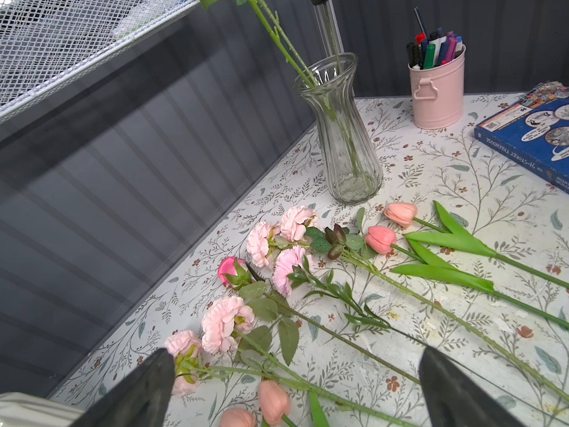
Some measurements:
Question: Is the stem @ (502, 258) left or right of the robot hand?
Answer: right

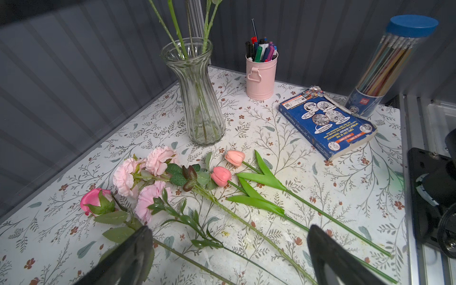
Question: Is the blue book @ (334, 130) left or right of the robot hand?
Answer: right

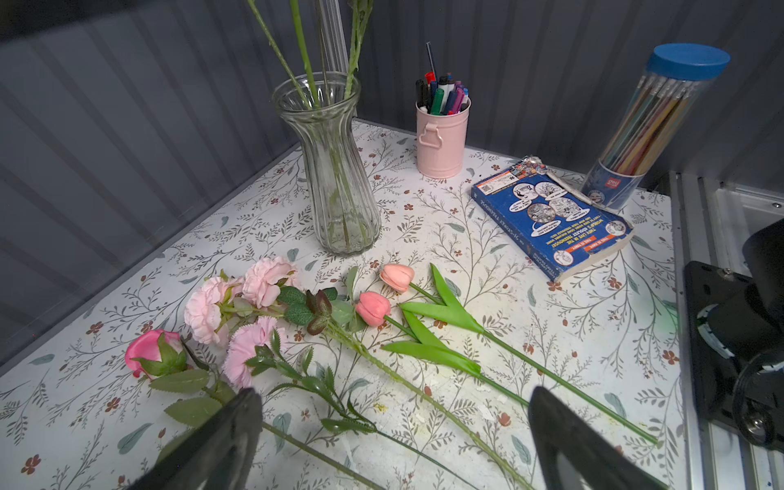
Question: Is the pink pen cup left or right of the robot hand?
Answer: right

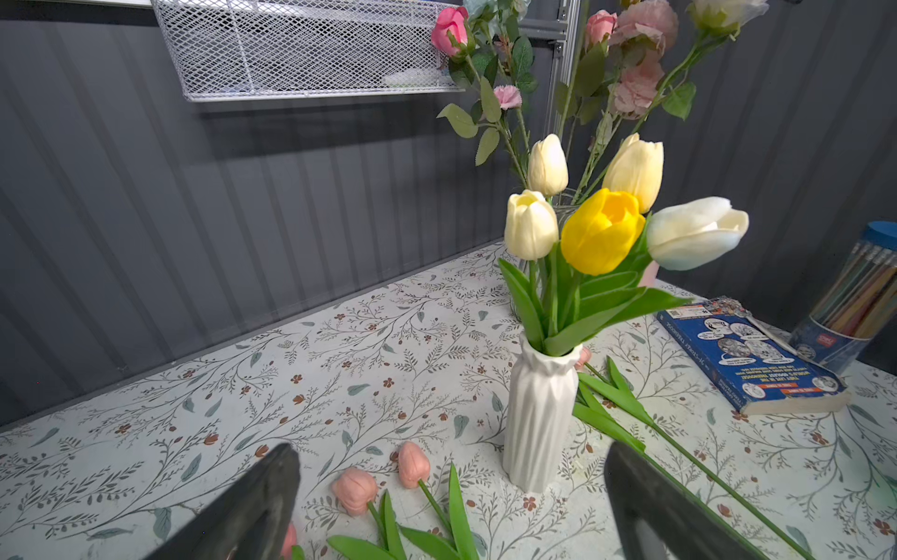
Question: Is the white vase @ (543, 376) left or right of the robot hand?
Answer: right

